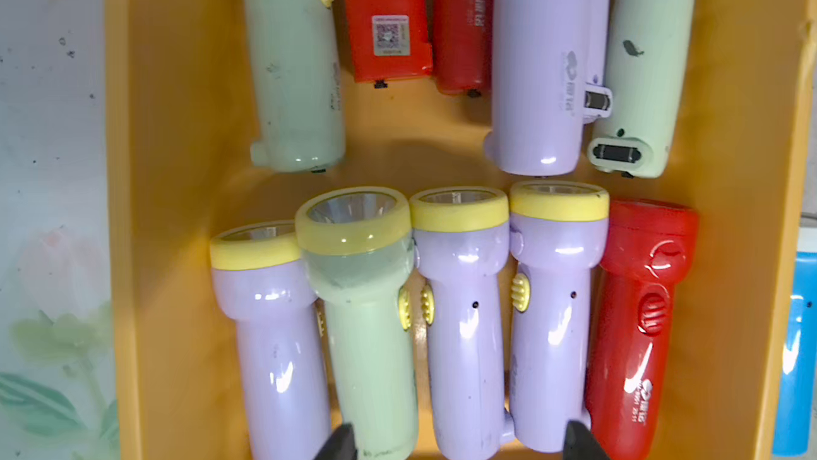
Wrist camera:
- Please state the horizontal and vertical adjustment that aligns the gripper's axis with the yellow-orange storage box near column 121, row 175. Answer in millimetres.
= 107 left; 31 up
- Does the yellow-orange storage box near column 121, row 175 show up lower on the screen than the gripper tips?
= no
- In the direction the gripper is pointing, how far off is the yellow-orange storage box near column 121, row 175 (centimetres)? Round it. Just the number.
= 6
